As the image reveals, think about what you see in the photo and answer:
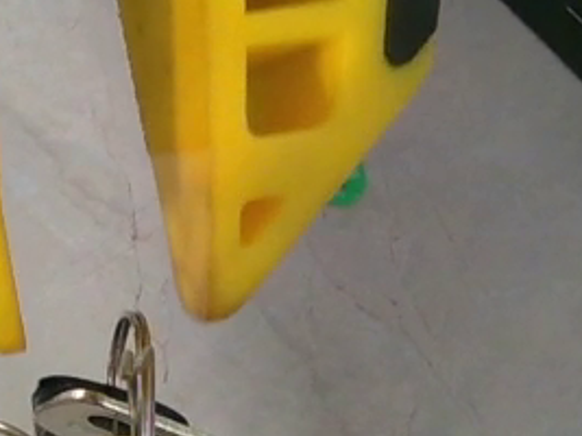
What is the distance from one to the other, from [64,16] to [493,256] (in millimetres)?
187

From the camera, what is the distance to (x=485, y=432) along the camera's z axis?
280 millimetres

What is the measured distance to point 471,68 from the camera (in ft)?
1.20

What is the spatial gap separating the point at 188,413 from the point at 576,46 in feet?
0.72

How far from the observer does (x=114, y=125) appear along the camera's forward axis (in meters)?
0.31

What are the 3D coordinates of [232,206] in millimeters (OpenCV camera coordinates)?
(-6, -1, 92)

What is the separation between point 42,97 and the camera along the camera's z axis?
31.1cm

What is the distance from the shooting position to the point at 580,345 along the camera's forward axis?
30.5 centimetres

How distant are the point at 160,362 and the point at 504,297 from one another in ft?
0.40

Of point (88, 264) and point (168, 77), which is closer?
point (168, 77)

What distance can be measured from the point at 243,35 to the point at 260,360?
7.90 inches

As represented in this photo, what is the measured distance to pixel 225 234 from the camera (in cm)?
9.3

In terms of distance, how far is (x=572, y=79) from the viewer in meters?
0.37

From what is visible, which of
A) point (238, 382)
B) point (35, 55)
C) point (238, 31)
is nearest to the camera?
point (238, 31)

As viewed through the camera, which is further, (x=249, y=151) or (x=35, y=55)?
(x=35, y=55)

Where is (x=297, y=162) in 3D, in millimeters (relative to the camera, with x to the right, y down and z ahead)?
(0, -6, 93)

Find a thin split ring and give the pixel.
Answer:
(138, 373)

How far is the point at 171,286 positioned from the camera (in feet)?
0.92
